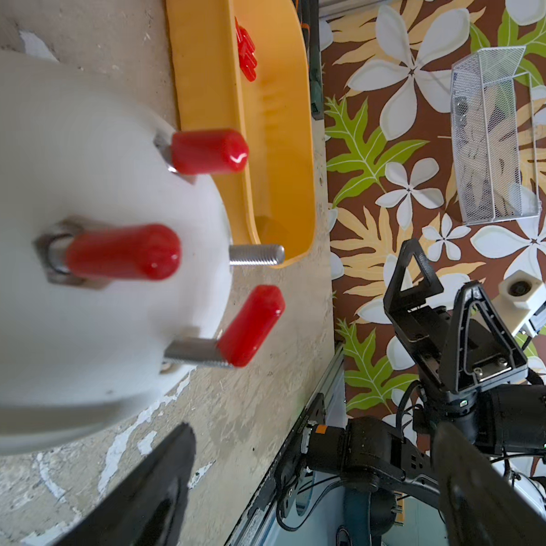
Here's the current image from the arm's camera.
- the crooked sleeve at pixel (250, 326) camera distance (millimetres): 91
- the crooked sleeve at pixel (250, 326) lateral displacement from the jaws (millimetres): left: 20
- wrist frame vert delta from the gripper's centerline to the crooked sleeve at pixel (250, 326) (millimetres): up: 32
